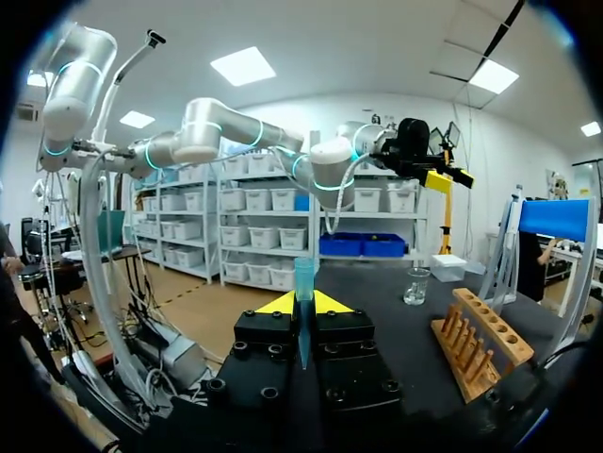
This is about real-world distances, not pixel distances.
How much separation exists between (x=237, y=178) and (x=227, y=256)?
102.6 cm

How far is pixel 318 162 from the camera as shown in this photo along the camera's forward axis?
17.44 inches

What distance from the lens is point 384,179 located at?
217.6cm

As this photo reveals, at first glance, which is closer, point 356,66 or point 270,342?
point 270,342

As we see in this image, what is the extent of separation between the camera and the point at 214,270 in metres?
2.486

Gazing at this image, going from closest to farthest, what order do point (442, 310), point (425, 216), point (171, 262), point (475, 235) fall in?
point (442, 310), point (425, 216), point (475, 235), point (171, 262)

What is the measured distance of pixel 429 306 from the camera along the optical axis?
39.5 cm

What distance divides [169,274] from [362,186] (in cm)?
303.7

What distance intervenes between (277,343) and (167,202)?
3.256 meters

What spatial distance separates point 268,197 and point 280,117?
51.05 inches

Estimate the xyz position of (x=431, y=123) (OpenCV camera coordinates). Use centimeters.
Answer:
(171.8, -132.2, 206.8)

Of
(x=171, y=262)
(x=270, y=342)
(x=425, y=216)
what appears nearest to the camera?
(x=270, y=342)

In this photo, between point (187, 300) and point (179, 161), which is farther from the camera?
point (187, 300)

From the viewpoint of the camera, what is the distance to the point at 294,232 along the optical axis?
6.846 ft

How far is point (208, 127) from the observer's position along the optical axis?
1.454 feet

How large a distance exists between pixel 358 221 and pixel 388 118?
1439 millimetres

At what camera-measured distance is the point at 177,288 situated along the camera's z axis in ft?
6.707

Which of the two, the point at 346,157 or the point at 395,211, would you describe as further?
the point at 395,211

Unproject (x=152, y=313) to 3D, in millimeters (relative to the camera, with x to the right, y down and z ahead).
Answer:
(-1408, 855, 1267)

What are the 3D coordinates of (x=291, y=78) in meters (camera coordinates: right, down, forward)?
(-0.180, -1.822, 2.091)

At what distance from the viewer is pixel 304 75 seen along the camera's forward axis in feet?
6.645

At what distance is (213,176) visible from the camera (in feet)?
7.739

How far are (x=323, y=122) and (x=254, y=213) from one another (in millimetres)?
1502
